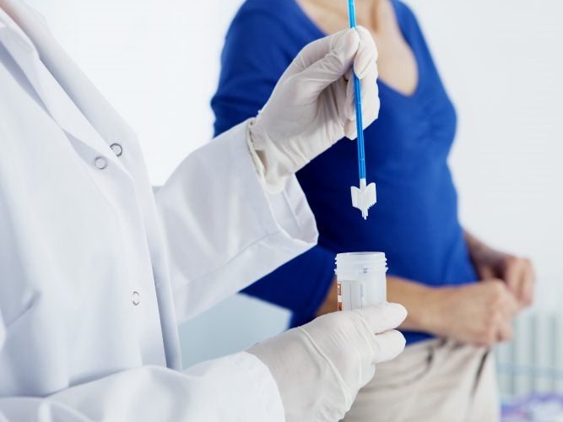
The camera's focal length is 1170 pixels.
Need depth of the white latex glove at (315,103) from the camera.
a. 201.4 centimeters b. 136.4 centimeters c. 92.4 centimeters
c.
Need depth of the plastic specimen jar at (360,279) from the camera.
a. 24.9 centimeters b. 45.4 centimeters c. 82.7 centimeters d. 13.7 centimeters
c.
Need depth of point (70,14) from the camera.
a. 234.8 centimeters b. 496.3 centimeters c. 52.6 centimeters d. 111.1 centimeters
d.
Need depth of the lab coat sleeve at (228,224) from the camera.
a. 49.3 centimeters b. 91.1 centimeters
b.
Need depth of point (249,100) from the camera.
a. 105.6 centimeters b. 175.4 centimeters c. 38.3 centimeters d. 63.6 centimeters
a.
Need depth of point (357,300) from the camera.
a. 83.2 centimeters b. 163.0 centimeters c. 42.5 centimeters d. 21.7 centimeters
a.
